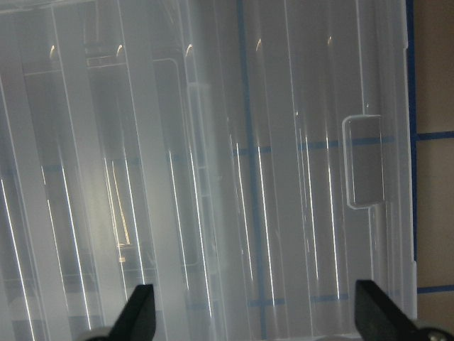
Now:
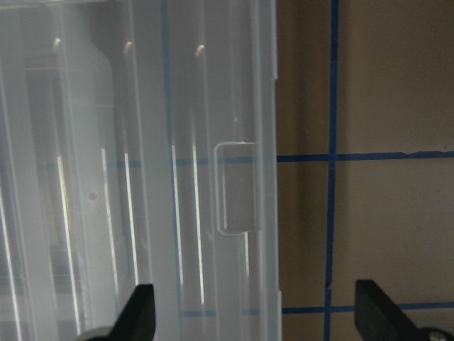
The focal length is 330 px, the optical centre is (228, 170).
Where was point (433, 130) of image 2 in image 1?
out of view
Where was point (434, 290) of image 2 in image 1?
out of view
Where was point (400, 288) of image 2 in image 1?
out of view
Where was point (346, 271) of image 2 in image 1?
[430, 251]
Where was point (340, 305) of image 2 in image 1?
[424, 286]
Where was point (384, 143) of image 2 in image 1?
out of view
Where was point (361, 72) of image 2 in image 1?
[439, 50]
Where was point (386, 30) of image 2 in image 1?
out of view
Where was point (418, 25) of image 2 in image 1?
out of view
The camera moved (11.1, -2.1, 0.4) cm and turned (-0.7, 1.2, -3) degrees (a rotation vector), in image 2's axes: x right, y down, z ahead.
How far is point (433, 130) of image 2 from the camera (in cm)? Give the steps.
Same point in image 1: out of view, so can't triangulate
Estimated depth ≈ 47.7 cm
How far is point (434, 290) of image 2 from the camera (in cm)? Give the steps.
Same point in image 1: out of view, so can't triangulate
Estimated depth ≈ 51.3 cm
